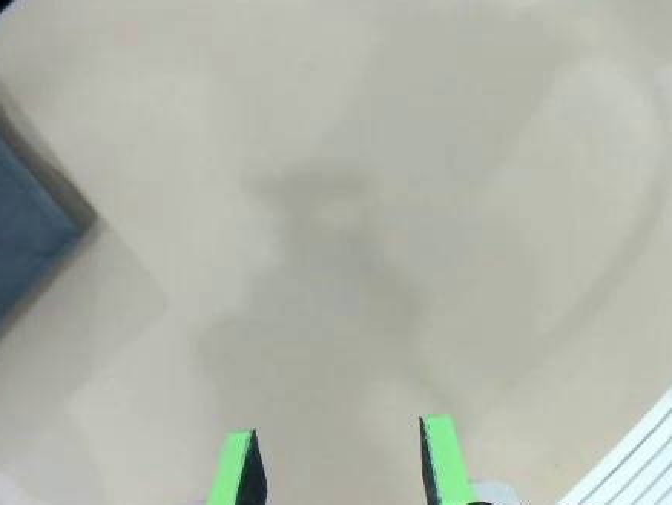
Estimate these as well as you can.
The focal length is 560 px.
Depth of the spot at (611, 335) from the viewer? The camera is 40.2 centimeters from the spot at (611, 335).
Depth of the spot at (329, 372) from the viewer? The camera is 38.4 centimeters from the spot at (329, 372).
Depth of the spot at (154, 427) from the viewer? The camera is 37.4 centimeters from the spot at (154, 427).
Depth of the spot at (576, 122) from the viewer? The camera is 40.0 centimeters from the spot at (576, 122).
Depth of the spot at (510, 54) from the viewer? The camera is 39.5 centimeters from the spot at (510, 54).
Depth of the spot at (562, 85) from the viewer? The camera is 39.9 centimeters from the spot at (562, 85).
